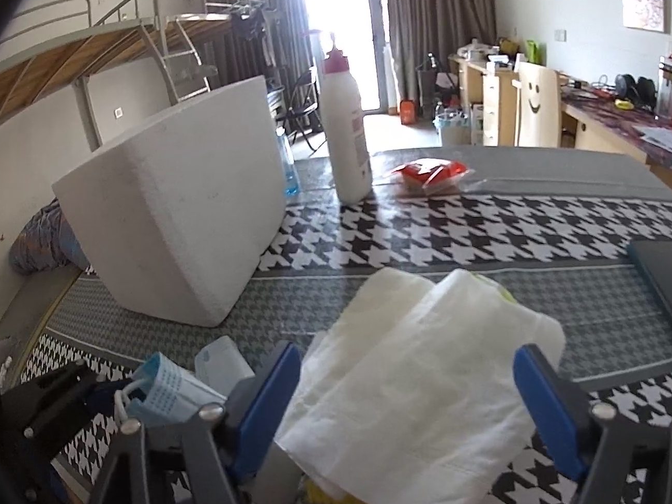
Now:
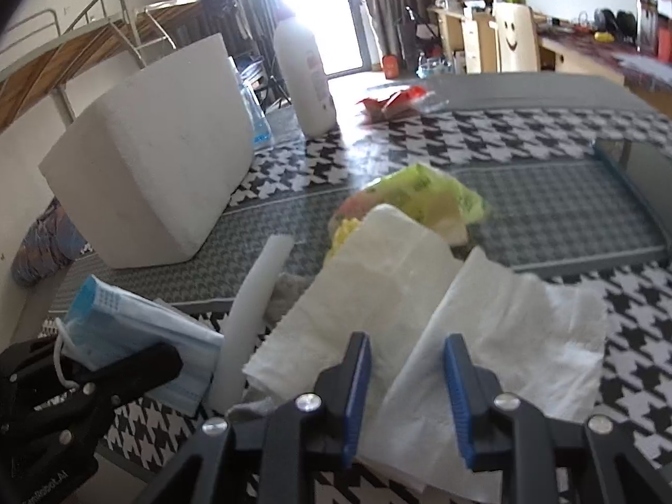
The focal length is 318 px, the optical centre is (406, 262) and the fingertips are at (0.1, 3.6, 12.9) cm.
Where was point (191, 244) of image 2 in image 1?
[219, 311]
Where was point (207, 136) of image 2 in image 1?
[239, 194]
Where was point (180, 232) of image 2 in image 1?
[208, 298]
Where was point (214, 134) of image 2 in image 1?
[246, 192]
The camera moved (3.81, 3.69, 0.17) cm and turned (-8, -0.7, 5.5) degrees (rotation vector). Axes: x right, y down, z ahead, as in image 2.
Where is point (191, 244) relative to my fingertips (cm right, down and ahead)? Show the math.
Same point in image 1: (219, 311)
Lens distortion: too large to triangulate
Estimated depth ≈ 22.1 cm
Right of the camera ≈ -18.0 cm
Down from the camera ≈ -1.5 cm
From the fingertips = (right, down, depth) − fingertips = (-18.0, -1.5, 22.1) − (0.1, 3.6, 12.9) = (-18.1, -5.1, 9.2) cm
Would closing now pinch that exact spot? no
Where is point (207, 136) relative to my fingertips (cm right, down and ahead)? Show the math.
Same point in image 1: (239, 194)
Lens distortion: too large to triangulate
Estimated depth ≈ 23.5 cm
Right of the camera ≈ -18.5 cm
Down from the camera ≈ -11.7 cm
From the fingertips = (right, down, depth) − fingertips = (-18.5, -11.7, 23.5) − (0.1, 3.6, 12.9) = (-18.6, -15.3, 10.6) cm
Would closing now pinch that exact spot? no
